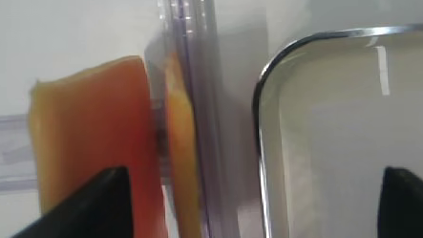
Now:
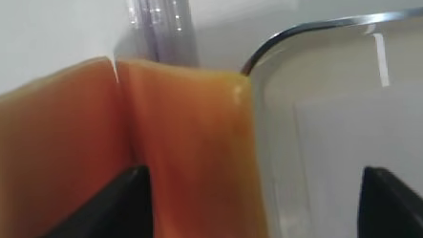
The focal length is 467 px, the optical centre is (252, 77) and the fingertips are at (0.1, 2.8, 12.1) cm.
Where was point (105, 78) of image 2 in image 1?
[139, 75]
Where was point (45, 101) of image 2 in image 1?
[95, 89]
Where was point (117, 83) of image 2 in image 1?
[148, 81]
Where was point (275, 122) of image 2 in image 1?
[289, 124]
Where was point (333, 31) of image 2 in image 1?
[344, 40]
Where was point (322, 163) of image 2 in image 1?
[330, 165]
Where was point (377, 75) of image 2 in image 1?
[379, 84]
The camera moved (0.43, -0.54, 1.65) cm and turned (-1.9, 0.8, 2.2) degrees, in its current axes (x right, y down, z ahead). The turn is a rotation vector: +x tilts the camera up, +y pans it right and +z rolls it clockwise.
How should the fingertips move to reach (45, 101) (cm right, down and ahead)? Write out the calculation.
In image 1: (95, 89)
Lens distortion: small
With the camera's turn undone = (95, 89) rotated by (1.9, -0.8, -2.2) degrees = (88, 80)
Shift in x = 88 − 45 = 43 px
Pixels from centre = 88 − 252 = -164 px
Depth = (focal length × move right − pixels from centre × move ahead) / shift = (467 × 0.43 − (-164) × 1.65) / 43 = (200.81 − (-270.6)) / 43 = 471.41 / 43 = 11.0 cm
Right of the camera = (x − centre x) × depth / focal length = (45 − 252) × 11.0 / 467 = -4.9 cm
Down from the camera = (y − centre y) × depth / focal length = (101 − 77) × 11.0 / 467 = 0.6 cm
Offset = (right, down, depth) − fingertips = (-4.9, 0.6, 11.0) − (0.1, 2.8, 12.1) = (-5.0, -2.2, -1.1) cm
Between the fingers? no
